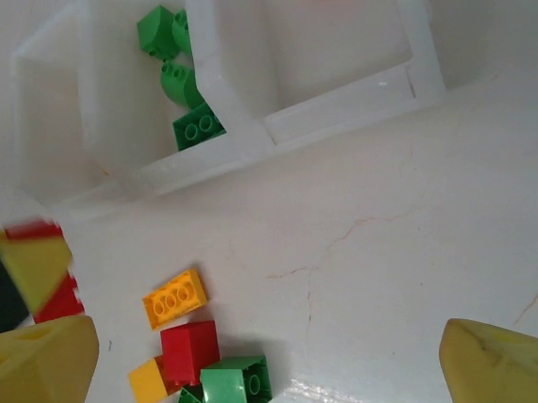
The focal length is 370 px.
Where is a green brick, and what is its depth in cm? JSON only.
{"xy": [235, 382], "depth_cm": 25.4}
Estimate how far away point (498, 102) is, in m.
0.211
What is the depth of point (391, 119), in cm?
24.3
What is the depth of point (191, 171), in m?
0.285
